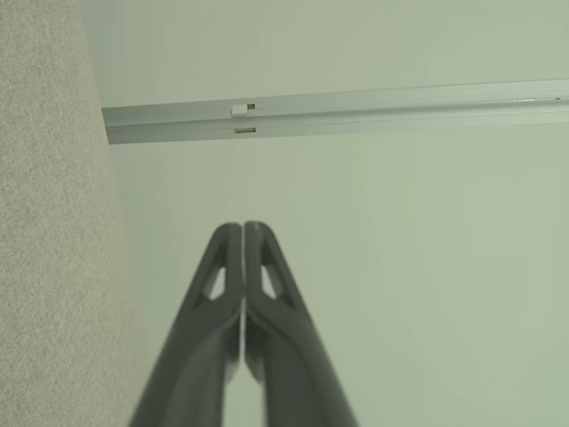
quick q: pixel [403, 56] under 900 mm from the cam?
Yes.
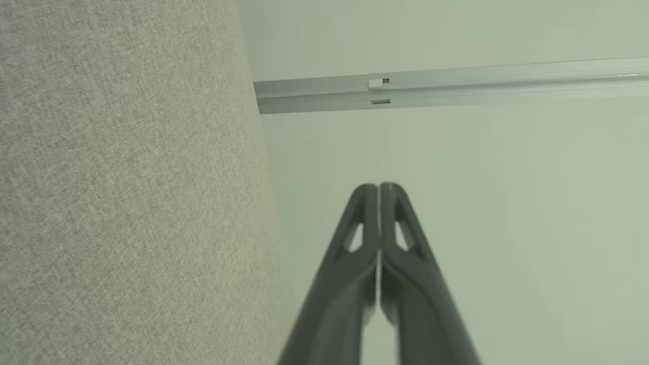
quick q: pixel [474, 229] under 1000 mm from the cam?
Yes.
